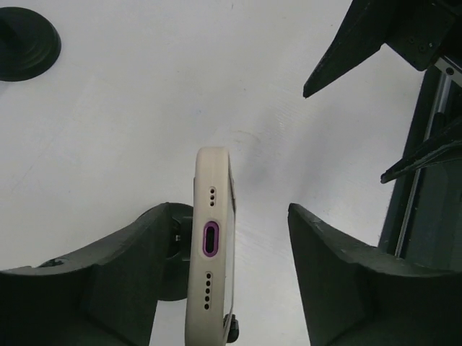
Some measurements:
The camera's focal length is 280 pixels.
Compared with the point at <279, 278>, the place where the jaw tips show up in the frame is higher.
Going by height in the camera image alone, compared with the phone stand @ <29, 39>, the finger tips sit lower.
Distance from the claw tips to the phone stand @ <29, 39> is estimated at 41.3 centimetres.
